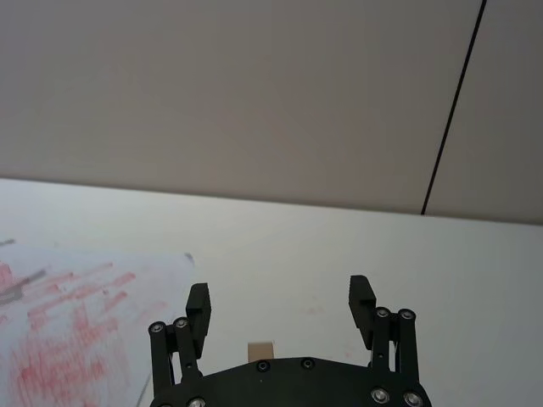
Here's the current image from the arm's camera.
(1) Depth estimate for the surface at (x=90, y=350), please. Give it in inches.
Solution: I'd estimate 10.9 inches.
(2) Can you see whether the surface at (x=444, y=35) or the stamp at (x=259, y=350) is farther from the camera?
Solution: It's the surface at (x=444, y=35).
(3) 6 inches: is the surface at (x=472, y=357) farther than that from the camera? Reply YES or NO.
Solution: YES
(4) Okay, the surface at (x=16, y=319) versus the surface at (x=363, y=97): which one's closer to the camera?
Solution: The surface at (x=16, y=319) is in front.
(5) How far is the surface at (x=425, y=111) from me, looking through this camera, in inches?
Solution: 14.7 inches, roughly.
